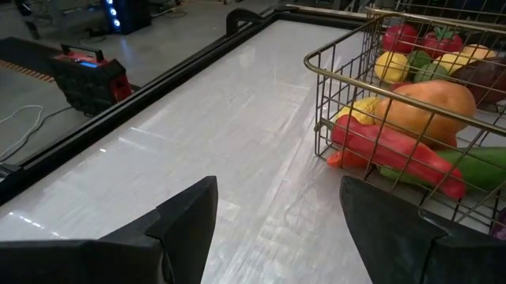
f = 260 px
Relative to the gripper, how far over to the left or right is the red fruit at (x=401, y=32)? Round it.
24 centimetres right

Fingertips: closer than 19 centimetres to the green lime at (x=432, y=71)? (yes/no)
no

How far to go forward till I'm level with the red fruit at (x=401, y=32)? Round it.
37 centimetres

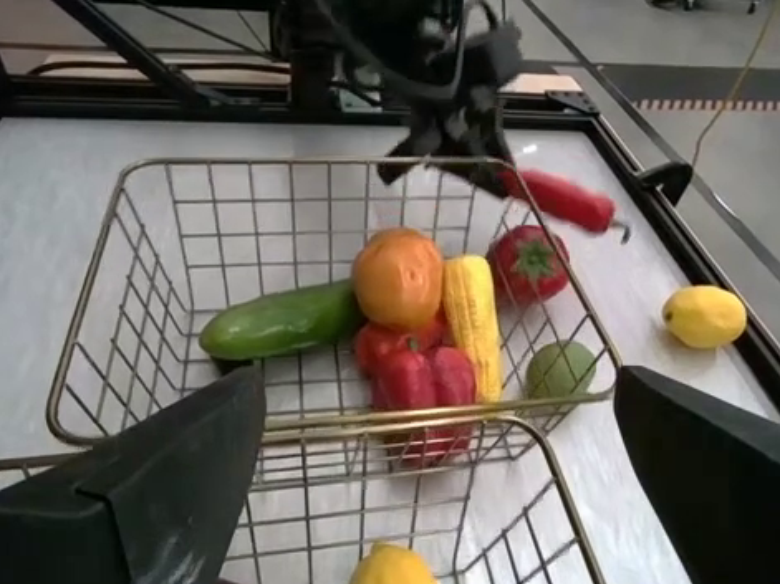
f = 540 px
Relative to the gripper, how far over to the left or right is the green cucumber at (x=290, y=321)? Round it.
8 centimetres left

Fingertips: closer than 10 centimetres to the orange round fruit at (x=396, y=273)? (yes/no)
no

How far to go forward till I'm level with the green cucumber at (x=290, y=321)? Round it.
26 centimetres

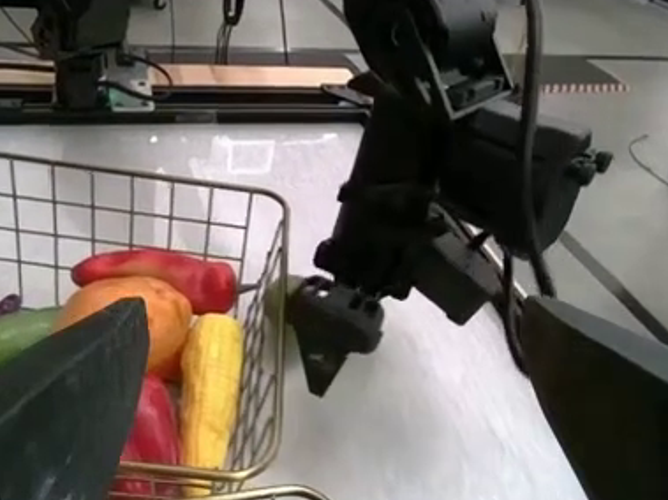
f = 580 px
Relative to the gripper, how far over to the left or right is the yellow corn cob at (x=214, y=347)? Round it.
5 centimetres left

Fingertips: closer than 40 centimetres to the red pepper at (x=198, y=277)? (yes/no)
yes

How far to go forward till I'm level with the yellow corn cob at (x=214, y=347)? Round it.
21 centimetres

